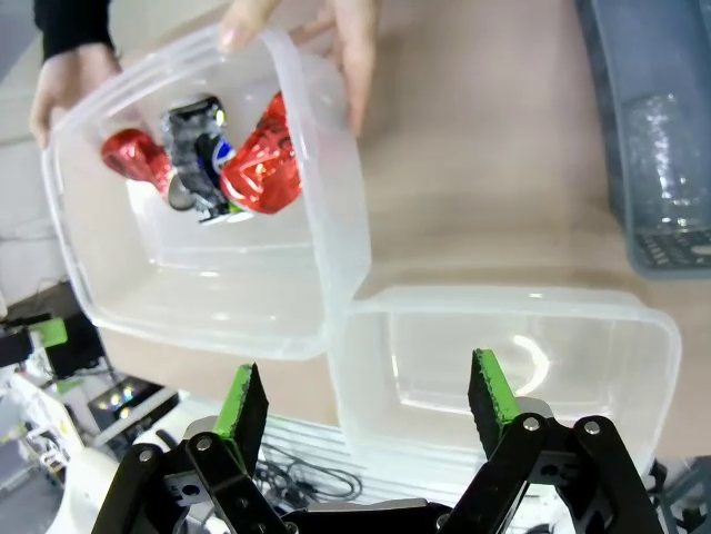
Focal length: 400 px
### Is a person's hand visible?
Yes, a person's hands are holding a clear container.

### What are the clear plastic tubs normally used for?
Storing or carrying things

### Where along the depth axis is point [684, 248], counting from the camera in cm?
25.0

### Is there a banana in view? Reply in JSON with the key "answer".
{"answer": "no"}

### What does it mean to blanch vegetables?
Boil briefly, then cool quickly

